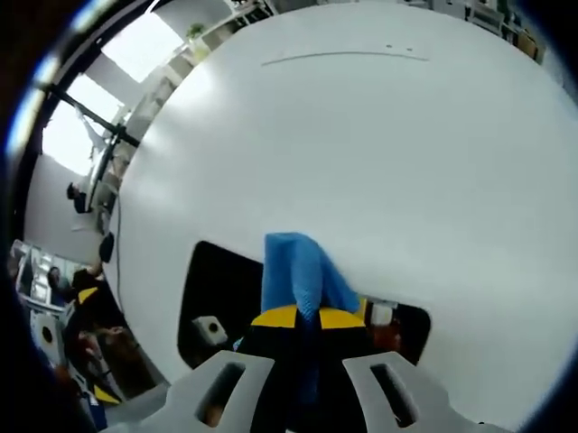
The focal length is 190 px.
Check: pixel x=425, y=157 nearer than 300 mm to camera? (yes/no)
yes
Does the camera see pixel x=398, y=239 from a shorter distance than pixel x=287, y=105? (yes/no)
yes
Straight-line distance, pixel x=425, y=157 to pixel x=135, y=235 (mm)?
~455 mm
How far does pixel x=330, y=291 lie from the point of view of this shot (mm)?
~111 mm
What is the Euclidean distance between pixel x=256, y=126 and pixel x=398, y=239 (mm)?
~201 mm
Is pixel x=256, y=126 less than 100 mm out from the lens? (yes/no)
no
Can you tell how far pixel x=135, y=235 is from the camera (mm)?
~270 mm
